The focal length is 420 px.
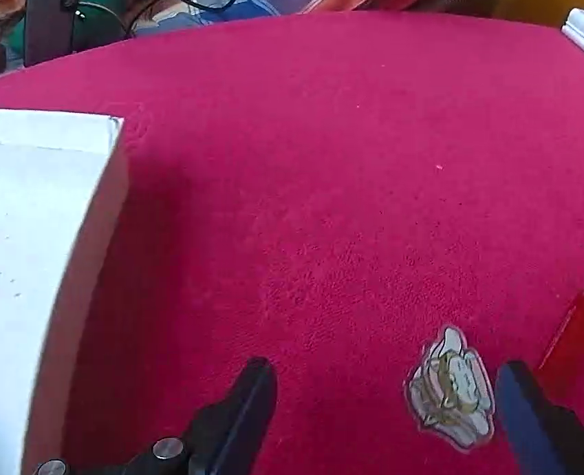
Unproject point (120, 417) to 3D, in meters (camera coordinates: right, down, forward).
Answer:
(-0.061, 0.058, 0.127)

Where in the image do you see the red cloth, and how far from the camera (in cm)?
(355, 172), 20.5 cm

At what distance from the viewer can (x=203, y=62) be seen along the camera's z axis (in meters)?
0.25

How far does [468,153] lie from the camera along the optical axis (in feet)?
0.74

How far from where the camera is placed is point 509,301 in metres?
0.17

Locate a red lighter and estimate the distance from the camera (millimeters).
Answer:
[575, 334], 140 millimeters

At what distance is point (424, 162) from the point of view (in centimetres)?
21.5

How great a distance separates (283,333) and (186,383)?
40 mm

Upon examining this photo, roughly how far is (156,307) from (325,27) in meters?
0.25

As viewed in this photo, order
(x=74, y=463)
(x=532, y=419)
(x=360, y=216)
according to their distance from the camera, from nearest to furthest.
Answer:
(x=532, y=419), (x=74, y=463), (x=360, y=216)

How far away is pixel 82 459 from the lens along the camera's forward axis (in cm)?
11.6

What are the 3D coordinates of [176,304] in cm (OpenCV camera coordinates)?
(-4.4, 2.4, 15.5)

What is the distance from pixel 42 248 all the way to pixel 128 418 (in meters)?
0.08

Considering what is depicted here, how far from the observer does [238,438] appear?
0.09 m

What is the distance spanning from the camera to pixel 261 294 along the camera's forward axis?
161 mm

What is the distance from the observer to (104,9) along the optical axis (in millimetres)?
311

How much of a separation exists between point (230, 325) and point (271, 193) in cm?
6.6

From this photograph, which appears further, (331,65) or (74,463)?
(331,65)

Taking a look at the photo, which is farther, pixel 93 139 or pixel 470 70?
pixel 470 70

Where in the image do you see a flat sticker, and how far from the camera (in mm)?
(451, 389), 127 mm
